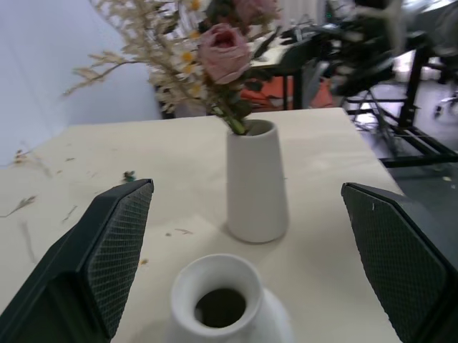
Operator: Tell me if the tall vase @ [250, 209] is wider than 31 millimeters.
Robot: yes
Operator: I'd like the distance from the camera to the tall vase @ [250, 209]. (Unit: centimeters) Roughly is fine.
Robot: approximately 34 centimeters
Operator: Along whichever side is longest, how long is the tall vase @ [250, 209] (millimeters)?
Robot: approximately 152 millimeters
